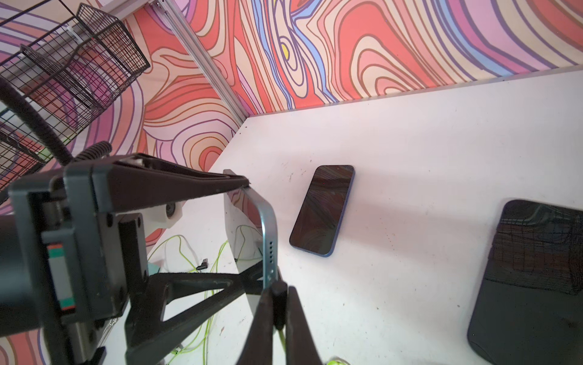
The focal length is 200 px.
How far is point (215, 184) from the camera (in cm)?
13.3
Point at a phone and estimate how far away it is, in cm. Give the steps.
Pixel: (314, 232)
Endpoints: (308, 251), (337, 165)
Apparent size = √((337 − 308)² + (251 − 165)²) = 91 px
True size ≈ 15.1 cm
Depth = focal length × true size ÷ apparent size = 200 × 15.1 ÷ 91 = 33.2 cm
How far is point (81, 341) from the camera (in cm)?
10.6
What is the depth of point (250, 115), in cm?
74.8
